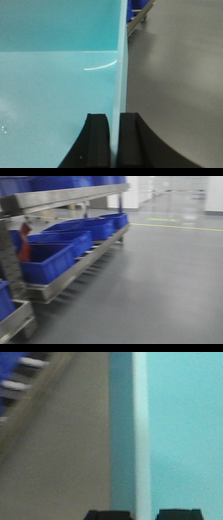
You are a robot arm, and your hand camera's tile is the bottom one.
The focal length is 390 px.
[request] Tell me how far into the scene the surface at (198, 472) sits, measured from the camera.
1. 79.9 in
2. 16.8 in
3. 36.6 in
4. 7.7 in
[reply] 4
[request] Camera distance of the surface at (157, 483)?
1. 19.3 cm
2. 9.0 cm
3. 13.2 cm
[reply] 1
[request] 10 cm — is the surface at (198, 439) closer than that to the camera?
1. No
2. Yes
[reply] 1
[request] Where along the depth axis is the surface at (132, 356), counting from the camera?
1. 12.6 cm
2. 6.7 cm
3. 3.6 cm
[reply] 1
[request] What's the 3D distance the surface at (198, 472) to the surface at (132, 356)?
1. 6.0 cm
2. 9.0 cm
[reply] 2
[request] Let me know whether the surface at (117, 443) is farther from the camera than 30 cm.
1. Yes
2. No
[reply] 2
